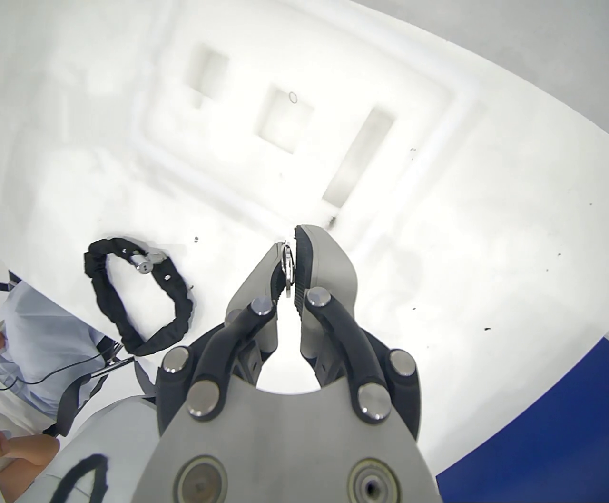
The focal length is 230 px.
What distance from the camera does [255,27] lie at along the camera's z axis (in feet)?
0.662

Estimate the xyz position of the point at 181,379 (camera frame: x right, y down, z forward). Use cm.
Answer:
(-3.5, 4.2, 6.6)

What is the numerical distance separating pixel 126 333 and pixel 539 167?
2.057ft

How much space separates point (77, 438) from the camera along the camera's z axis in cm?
38.1

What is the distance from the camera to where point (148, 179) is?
309 millimetres

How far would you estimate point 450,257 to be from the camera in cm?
25.8

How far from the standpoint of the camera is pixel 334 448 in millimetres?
49

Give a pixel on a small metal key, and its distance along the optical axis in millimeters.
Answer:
[287,266], 112 millimeters

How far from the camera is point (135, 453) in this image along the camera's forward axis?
1.270 ft

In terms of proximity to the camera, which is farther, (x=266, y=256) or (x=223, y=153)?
(x=223, y=153)

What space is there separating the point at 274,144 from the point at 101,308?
39.8cm

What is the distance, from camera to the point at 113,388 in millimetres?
1075

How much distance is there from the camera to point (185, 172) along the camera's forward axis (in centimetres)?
25.0

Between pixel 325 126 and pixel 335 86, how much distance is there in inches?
1.39

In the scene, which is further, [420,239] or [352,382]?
[420,239]

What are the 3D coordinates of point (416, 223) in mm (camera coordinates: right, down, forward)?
(136, -21, 256)

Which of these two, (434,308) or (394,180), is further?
(434,308)

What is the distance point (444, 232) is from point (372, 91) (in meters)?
0.169
